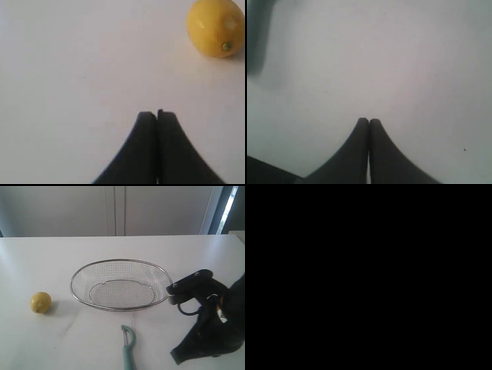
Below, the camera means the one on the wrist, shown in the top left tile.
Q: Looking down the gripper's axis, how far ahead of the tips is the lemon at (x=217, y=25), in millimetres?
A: around 170 mm
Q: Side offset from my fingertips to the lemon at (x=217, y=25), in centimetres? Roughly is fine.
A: right 6 cm
